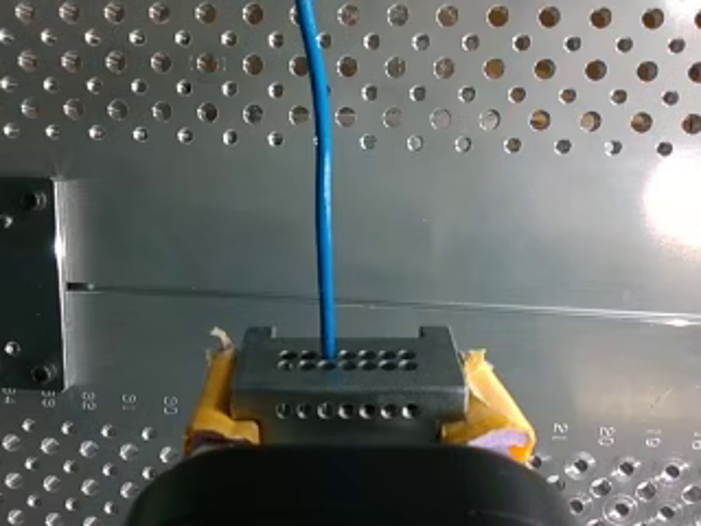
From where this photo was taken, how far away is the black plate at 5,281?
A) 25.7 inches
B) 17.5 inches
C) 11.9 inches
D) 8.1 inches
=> C) 11.9 inches
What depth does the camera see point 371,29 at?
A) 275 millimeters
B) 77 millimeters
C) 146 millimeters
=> A) 275 millimeters
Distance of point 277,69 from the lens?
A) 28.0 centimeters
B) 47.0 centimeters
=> A) 28.0 centimeters
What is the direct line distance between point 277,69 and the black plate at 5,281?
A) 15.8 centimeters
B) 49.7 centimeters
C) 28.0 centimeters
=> A) 15.8 centimeters
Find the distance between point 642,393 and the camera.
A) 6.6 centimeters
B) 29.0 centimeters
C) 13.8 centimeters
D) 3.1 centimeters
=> B) 29.0 centimeters
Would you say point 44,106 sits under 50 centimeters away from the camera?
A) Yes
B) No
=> A) Yes
